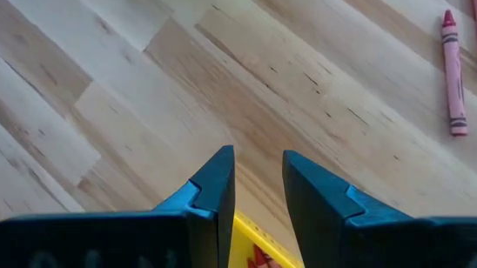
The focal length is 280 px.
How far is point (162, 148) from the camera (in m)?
0.231
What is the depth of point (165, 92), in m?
0.234
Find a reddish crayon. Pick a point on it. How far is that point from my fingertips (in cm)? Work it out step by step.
Where the fingertips would meet: pixel (266, 159), depth ≈ 10.9 cm
Reddish crayon: pixel (454, 85), depth ≈ 19.9 cm
Ahead = object depth - fingertip depth = 19.9 - 10.9 = 9.0 cm
Right of the fingertips ≈ 14.3 cm
Down from the fingertips ≈ -3.7 cm
Straight-line distance = sqrt(ahead^2 + right^2 + down^2) = sqrt(9.0^2 + 14.3^2 + (-3.7)^2) = 17.3 cm
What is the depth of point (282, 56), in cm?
22.3
